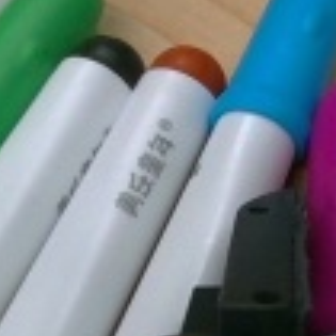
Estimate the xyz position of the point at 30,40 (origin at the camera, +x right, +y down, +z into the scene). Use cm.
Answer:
(-2.4, -2.3, 13.4)

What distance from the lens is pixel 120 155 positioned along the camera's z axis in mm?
116

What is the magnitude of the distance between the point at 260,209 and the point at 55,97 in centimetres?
5.2

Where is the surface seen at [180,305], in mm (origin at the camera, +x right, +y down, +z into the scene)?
(2, 17, 88)

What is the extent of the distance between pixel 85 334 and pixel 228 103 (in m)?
0.043

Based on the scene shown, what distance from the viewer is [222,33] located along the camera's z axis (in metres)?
0.148

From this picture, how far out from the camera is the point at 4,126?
12.6 cm

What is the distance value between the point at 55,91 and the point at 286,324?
0.241 ft

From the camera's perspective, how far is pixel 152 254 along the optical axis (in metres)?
0.111

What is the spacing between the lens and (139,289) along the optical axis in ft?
0.345

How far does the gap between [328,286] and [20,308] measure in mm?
47

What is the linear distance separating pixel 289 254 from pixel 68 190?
0.170 ft

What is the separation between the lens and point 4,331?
104 mm

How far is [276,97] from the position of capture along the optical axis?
10.0 centimetres

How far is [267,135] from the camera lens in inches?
3.86

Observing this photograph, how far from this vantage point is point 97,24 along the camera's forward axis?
0.147 metres

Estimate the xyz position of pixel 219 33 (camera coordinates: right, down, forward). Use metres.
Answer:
(0.011, -0.028, 0.148)

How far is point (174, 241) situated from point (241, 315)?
4.1 cm
